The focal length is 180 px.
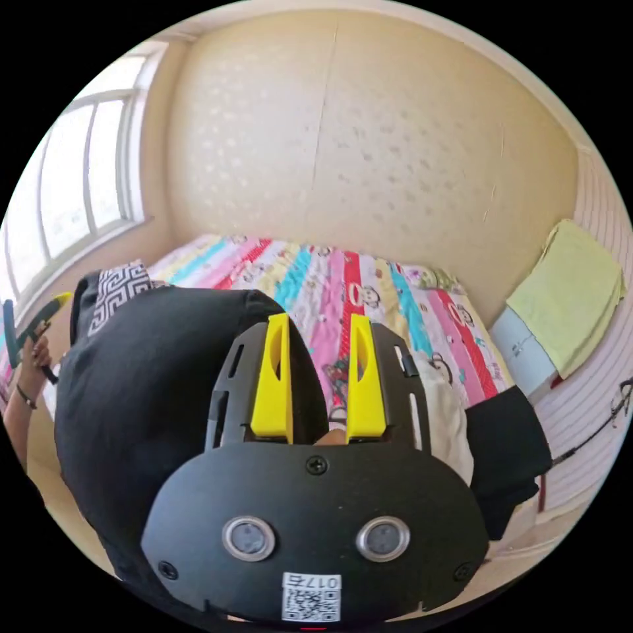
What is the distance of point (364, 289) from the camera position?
1.04 metres

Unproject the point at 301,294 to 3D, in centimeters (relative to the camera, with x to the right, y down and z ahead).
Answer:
(-8.2, -14.5, 93.6)

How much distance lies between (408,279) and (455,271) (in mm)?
587

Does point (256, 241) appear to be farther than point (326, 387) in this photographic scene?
Yes

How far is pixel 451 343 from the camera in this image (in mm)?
792

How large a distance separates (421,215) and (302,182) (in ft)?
2.95

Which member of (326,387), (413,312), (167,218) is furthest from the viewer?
(167,218)

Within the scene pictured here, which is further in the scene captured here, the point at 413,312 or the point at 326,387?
the point at 413,312

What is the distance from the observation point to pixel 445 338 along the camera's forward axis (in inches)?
31.98

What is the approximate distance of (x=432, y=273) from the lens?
116.5cm

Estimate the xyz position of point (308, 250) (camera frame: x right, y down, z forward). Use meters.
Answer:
(-0.066, -0.548, 1.335)

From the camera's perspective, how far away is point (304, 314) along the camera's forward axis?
830 mm

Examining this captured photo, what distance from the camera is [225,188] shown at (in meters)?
1.18

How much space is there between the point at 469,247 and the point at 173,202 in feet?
8.88

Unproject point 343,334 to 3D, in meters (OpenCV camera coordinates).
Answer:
(0.110, 0.050, 0.768)

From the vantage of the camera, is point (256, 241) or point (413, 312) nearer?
point (413, 312)

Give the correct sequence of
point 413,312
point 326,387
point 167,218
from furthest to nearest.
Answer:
point 167,218 > point 413,312 > point 326,387

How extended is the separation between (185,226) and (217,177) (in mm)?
619

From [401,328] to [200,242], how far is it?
1.68m

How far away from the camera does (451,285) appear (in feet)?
3.73

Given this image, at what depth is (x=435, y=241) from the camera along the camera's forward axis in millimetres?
1174

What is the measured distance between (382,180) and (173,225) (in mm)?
1974

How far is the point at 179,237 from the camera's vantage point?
148.8 cm
